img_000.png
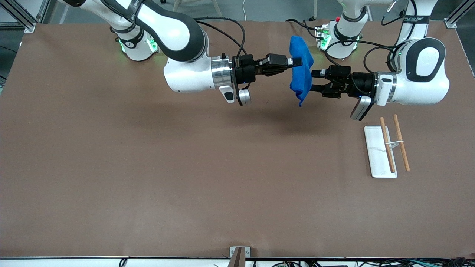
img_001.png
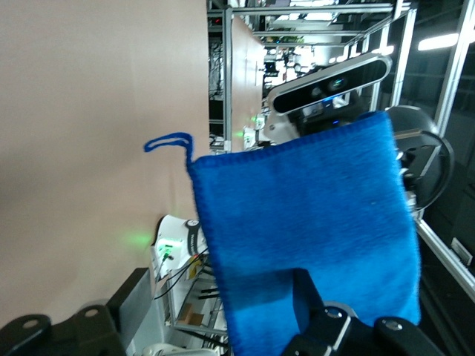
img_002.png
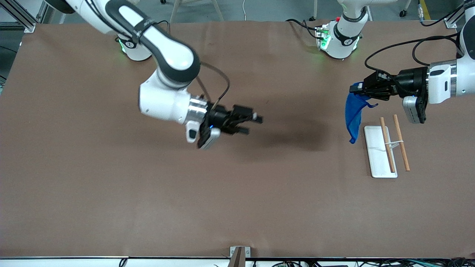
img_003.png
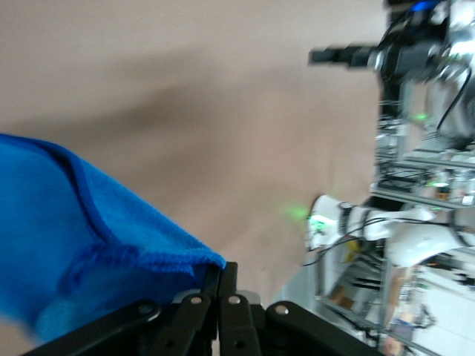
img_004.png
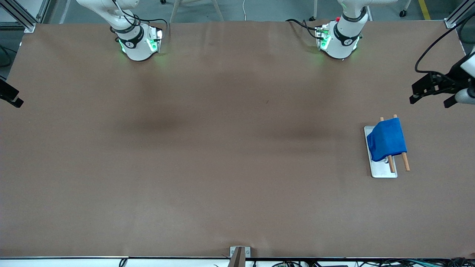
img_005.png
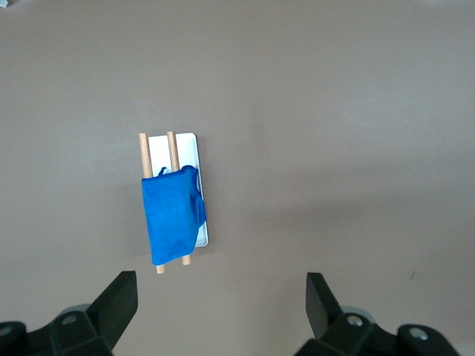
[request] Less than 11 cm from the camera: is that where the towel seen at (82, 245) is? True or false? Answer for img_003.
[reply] False.
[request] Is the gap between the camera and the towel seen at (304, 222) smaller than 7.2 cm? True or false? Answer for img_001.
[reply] False.
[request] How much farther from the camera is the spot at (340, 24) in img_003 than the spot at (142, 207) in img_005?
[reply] 41.6 cm.
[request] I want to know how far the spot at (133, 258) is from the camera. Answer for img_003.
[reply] ~13.6 cm.
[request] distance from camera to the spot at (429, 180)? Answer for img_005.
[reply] ~61.6 cm.
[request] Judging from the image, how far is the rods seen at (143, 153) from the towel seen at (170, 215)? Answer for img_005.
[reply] ~11.3 cm.
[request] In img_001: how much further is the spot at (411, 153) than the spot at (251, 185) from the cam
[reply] ~11.1 cm.
